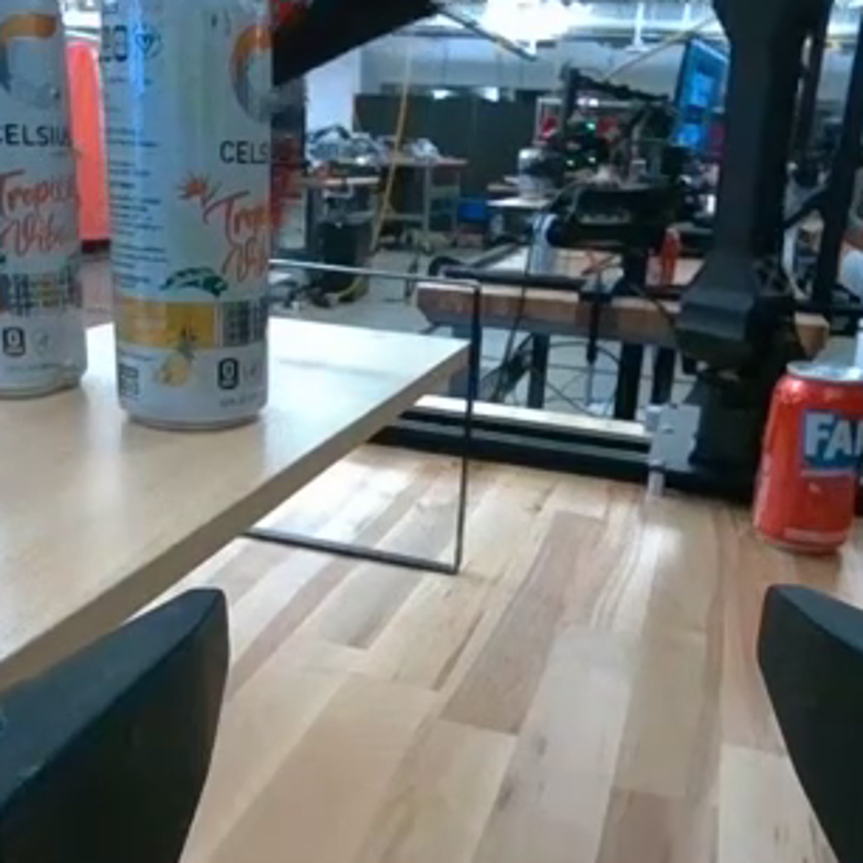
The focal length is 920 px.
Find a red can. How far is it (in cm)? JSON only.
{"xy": [819, 424], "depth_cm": 61.2}
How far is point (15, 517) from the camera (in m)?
0.26
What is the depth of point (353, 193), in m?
4.25
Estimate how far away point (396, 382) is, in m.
0.43
